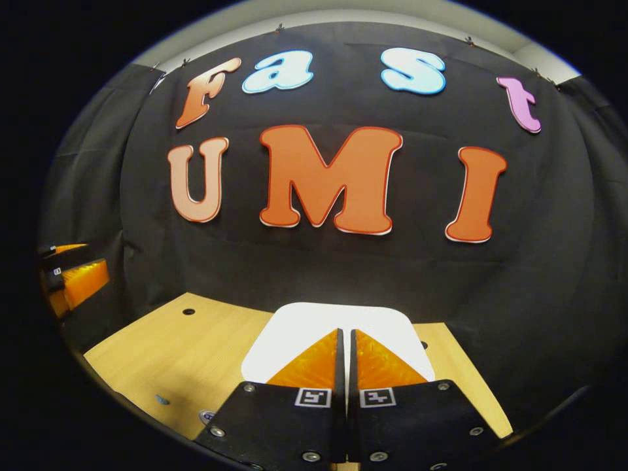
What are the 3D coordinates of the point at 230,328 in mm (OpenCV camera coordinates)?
(-297, 351, 605)

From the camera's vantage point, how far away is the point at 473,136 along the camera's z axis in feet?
1.160

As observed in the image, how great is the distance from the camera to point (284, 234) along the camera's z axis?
0.579 meters

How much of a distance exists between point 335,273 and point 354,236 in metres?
0.140

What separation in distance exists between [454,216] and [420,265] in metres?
0.184

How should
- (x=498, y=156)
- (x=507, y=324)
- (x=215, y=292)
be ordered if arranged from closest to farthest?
1. (x=498, y=156)
2. (x=507, y=324)
3. (x=215, y=292)

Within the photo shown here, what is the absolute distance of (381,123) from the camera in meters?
0.410

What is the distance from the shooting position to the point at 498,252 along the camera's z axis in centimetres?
44.2

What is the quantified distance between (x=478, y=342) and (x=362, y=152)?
0.860 metres

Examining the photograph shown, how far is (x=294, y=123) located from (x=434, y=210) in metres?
0.434

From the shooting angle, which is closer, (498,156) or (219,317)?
(498,156)

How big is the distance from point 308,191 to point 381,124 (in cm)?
26.0

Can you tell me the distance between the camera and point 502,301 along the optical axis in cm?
45.5

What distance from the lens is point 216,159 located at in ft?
1.764

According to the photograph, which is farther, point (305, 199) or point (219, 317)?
point (219, 317)

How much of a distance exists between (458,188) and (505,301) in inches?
19.10

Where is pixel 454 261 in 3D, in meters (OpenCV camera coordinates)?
(0.397, 0.084, 0.493)

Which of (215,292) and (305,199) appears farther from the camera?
(215,292)

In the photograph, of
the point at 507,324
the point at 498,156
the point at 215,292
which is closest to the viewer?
the point at 498,156

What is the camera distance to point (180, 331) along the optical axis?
530 millimetres

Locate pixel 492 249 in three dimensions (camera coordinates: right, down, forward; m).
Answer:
(0.521, 0.043, 0.445)

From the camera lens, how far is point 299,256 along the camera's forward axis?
0.595 m

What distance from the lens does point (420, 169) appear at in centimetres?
42.9
